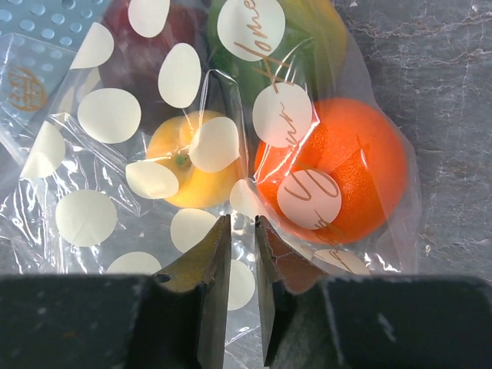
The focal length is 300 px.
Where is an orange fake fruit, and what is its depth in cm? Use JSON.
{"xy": [332, 187], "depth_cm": 13.5}
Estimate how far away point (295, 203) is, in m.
0.142
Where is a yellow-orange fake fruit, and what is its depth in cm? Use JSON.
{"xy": [202, 188], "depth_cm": 15.9}
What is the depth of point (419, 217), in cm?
17.6
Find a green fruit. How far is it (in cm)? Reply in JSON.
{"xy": [311, 49], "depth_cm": 13.0}
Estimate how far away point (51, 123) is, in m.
0.144
